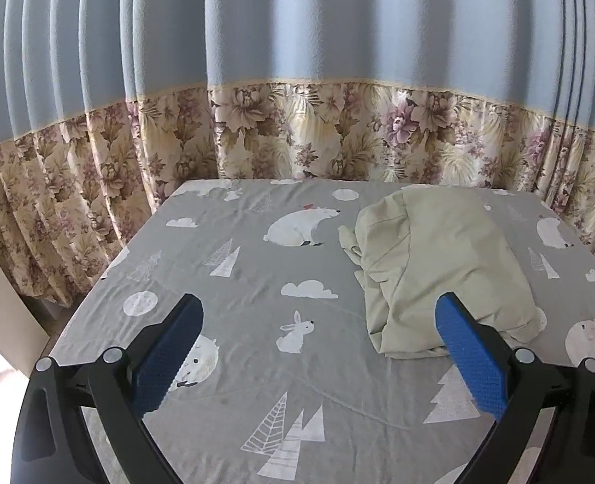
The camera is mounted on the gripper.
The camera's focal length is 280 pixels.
In camera coordinates, point x=219, y=221 has a depth of 0.571 m.
Relative to the camera, point x=321, y=313 sits at a depth of 0.377 m.
The distance separating point x=379, y=283 and point x=427, y=26 is roughly 0.616 m.
Point x=82, y=132 has a depth from the camera of 0.702 m.
From the look of it, point x=465, y=362 is 0.081 m from the camera.
The distance from point x=82, y=132 to point x=321, y=313 is 0.942 m.
Point x=219, y=221 and point x=451, y=429 are 0.533 m apart.
Point x=451, y=429 sits 0.223 m from the camera.
